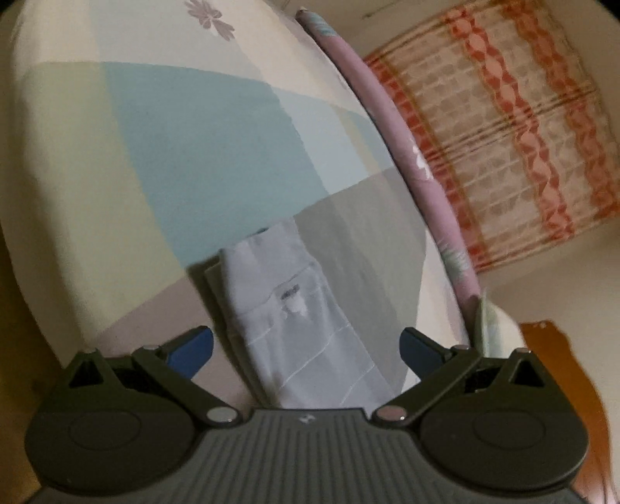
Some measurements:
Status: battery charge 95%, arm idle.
Q: How far is it from the spot at 287,310 over to the curtain at 504,155?
A: About 2632 mm.
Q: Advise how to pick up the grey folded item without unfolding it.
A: Pinch all its layers together, lift slowly
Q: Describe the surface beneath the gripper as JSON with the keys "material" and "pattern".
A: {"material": "fabric", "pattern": "pastel colour blocks with flowers"}
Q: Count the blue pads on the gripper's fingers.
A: Two
Q: Could you check which is nearer to the camera, the spot at 287,310 or pixel 215,335?
A: Pixel 215,335.
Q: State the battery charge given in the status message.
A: The battery charge is 95%.
